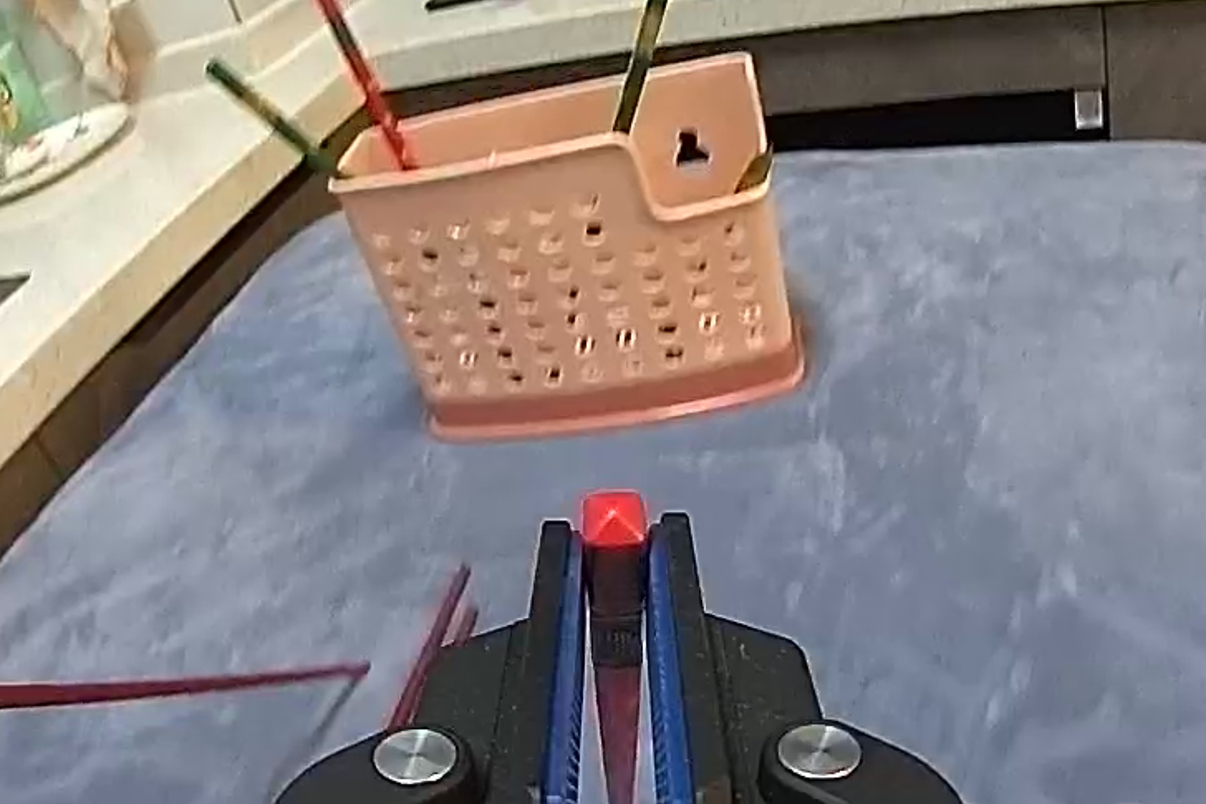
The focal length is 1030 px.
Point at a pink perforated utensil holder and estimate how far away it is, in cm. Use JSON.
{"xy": [562, 276], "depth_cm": 43.9}
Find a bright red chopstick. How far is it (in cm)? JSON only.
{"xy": [368, 82], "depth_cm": 46.5}
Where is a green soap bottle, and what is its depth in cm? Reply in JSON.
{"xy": [10, 88], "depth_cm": 105.1}
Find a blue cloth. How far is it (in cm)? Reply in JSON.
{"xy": [1095, 516], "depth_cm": 36.2}
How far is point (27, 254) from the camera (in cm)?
74.9
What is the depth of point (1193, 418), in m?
0.387
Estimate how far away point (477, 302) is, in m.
0.456
